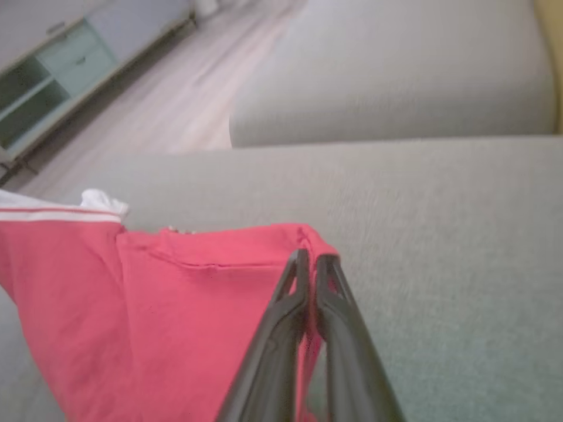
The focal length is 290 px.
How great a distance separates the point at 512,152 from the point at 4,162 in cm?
251.5

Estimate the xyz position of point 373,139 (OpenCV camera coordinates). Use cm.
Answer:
(14.9, -11.6, 46.7)

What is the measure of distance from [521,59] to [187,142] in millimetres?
1271

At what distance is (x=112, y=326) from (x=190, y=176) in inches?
9.95

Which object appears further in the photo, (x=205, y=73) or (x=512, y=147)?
(x=205, y=73)

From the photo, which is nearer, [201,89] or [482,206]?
[482,206]

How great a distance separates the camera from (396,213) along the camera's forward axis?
0.786 ft

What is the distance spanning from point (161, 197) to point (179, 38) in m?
3.04

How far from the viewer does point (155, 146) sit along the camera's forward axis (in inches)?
58.64

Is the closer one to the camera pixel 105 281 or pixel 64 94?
pixel 105 281

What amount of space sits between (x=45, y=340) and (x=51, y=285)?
0.146 ft

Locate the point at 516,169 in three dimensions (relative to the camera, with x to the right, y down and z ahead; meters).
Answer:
(0.204, -0.037, 0.233)

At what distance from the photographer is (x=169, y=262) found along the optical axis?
223mm

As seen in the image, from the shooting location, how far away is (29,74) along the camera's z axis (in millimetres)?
1875

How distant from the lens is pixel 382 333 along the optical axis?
0.581ft

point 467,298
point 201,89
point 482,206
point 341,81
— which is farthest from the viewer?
point 201,89

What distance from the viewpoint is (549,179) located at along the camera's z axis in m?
0.21

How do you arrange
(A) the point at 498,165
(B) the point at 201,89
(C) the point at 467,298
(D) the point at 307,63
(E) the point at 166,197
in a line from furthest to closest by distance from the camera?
(B) the point at 201,89
(D) the point at 307,63
(E) the point at 166,197
(A) the point at 498,165
(C) the point at 467,298

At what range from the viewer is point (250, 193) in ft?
1.10

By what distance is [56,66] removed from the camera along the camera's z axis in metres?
1.91

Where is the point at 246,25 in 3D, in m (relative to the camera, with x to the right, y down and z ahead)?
(-0.268, -1.434, 2.364)

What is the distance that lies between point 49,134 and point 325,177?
8.149 feet

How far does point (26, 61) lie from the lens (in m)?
1.85
